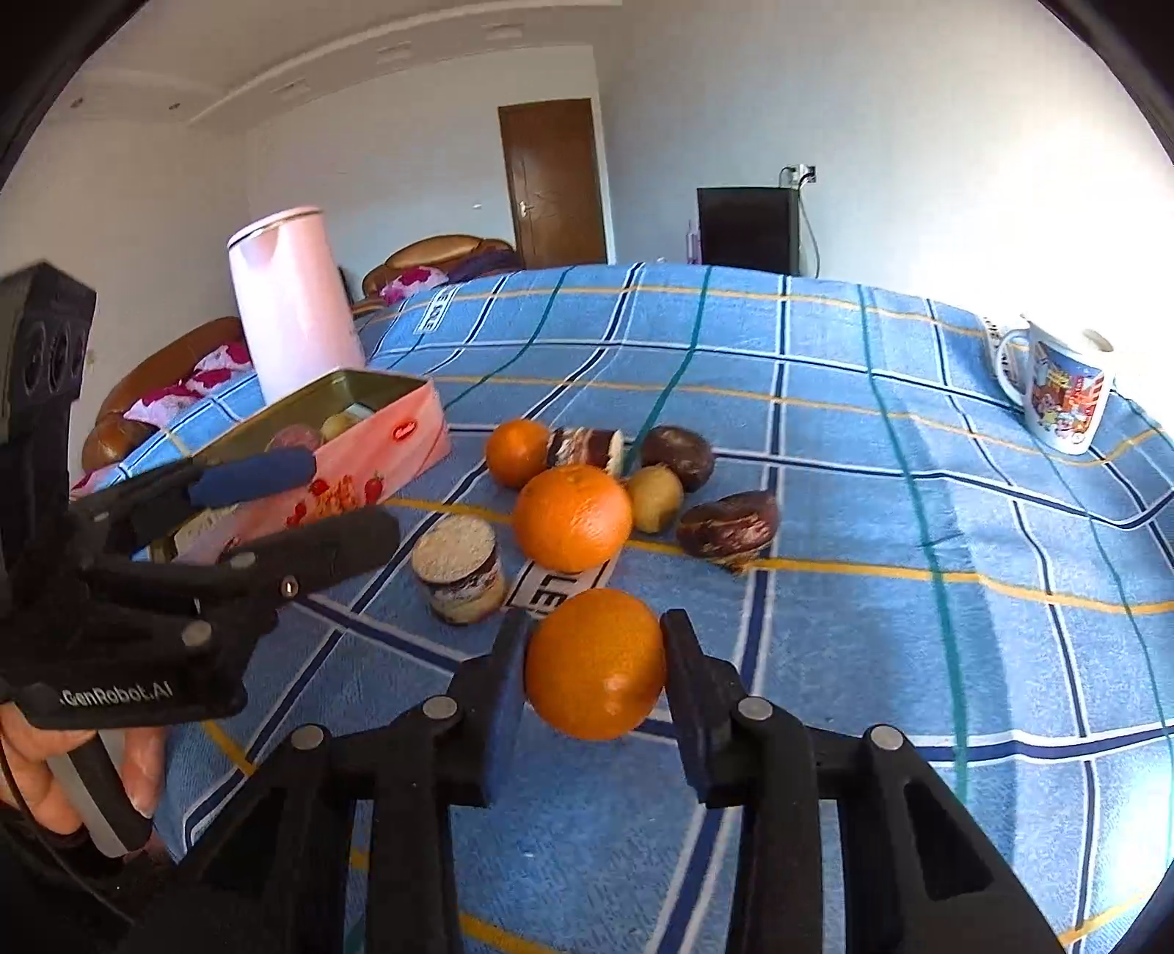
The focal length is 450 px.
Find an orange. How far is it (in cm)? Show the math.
Position in the image: (596, 654)
Endpoints: (534, 632), (659, 695)
Size in the image = sqrt((659 - 534)^2 + (695 - 632)^2) = 140 px
Physical size: about 3.3 cm
Depth = focal length * physical size / size in the image = 450 * 3.3 / 140 = 10.6 cm
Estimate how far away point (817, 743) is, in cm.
6.6
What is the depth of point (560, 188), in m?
3.509
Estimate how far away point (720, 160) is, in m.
1.701
